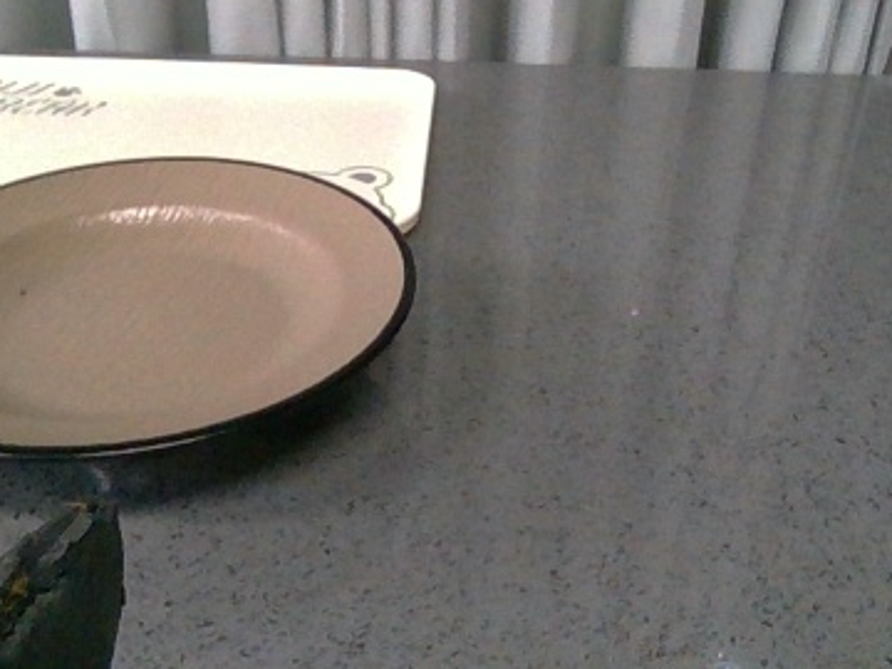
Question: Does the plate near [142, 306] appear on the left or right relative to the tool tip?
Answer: left

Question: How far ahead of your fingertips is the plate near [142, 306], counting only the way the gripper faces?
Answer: 0.29 m

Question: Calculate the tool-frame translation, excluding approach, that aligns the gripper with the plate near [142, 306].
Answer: left: 0.13 m; down: 0.14 m

